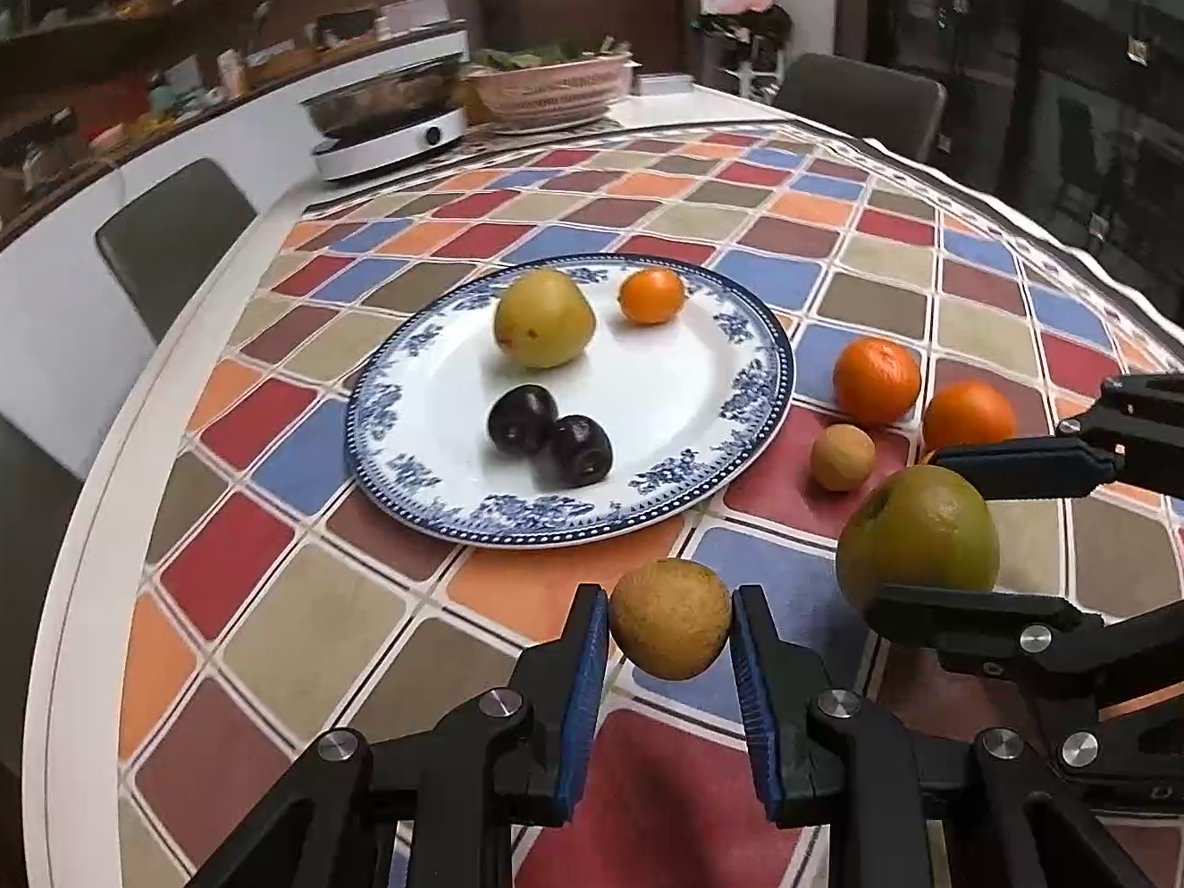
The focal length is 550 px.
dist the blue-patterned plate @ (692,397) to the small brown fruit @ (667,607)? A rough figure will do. ~15 centimetres.
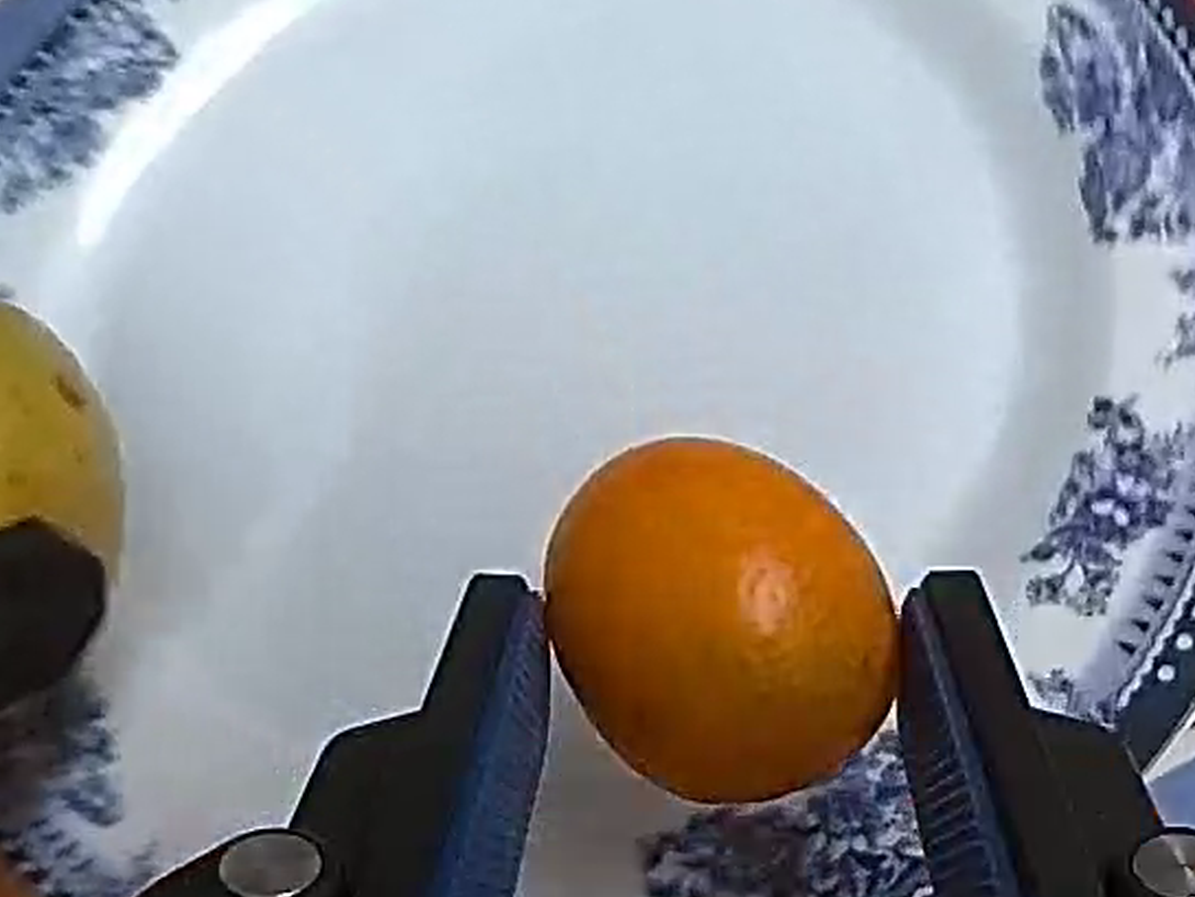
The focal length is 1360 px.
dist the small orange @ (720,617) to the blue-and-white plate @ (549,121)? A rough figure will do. ~12 centimetres.
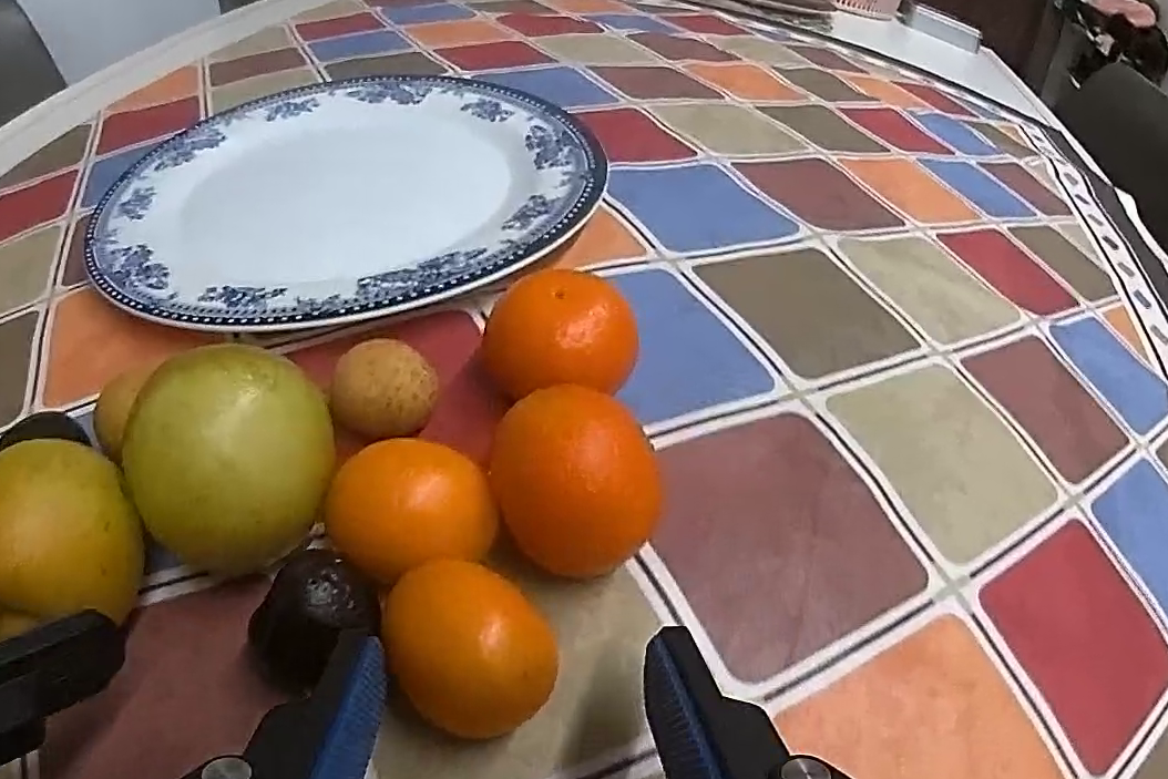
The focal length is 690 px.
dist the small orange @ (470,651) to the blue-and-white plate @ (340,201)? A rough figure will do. ~21 centimetres.
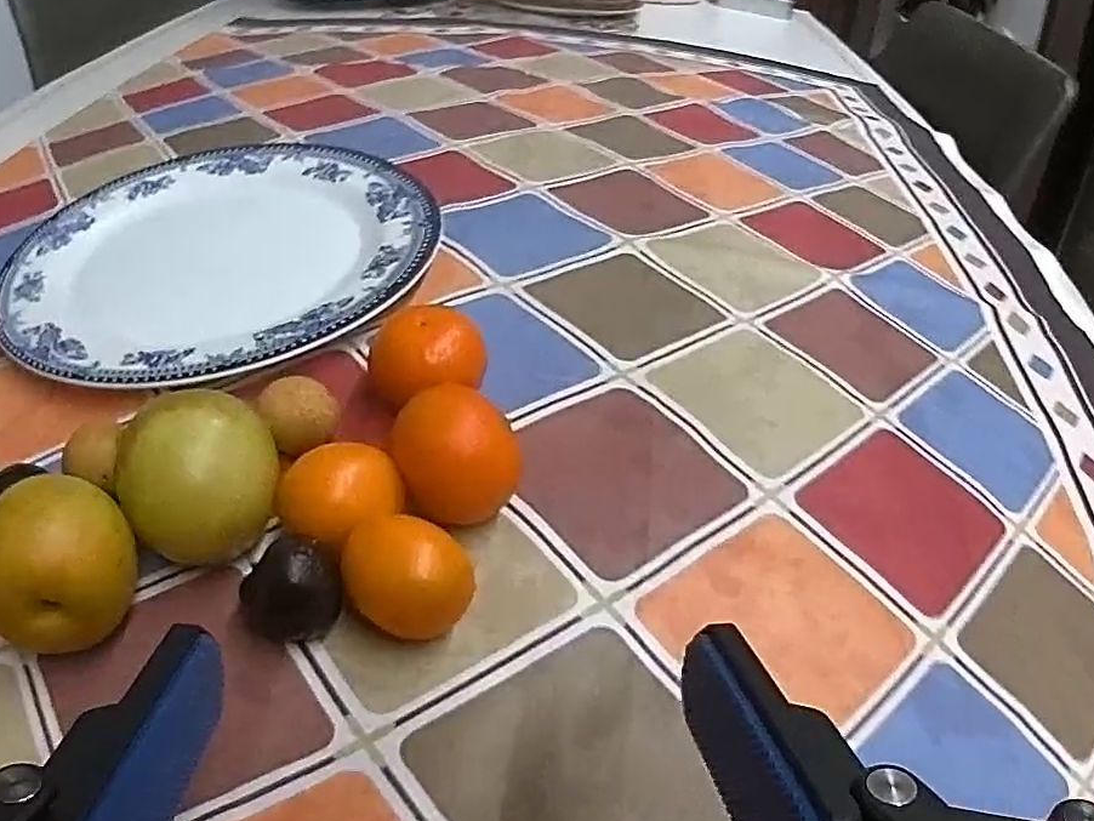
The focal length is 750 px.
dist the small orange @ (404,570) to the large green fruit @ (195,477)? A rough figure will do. ~6 centimetres.
